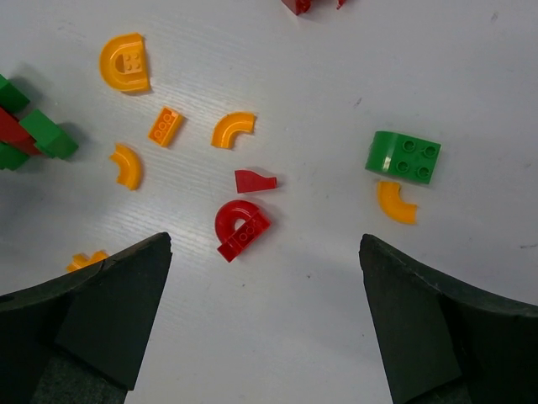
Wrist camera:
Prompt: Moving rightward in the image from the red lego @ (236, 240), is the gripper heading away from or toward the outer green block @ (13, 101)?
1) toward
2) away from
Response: 2) away from

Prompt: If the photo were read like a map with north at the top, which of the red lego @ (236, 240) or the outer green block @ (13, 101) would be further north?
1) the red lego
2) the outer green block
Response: 2) the outer green block

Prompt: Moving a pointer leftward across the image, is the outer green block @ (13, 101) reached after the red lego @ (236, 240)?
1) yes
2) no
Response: 1) yes

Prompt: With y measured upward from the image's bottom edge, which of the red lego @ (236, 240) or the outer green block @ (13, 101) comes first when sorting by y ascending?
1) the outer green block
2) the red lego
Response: 2) the red lego

